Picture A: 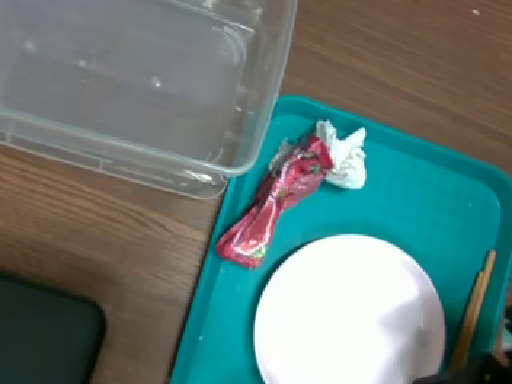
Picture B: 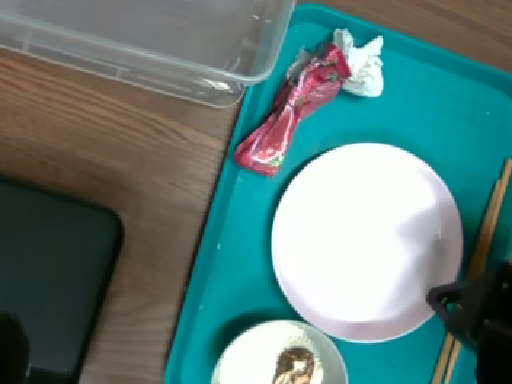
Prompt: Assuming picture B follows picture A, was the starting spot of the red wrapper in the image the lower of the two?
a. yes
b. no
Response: a. yes

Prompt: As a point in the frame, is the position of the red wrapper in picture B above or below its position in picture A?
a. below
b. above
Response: b. above

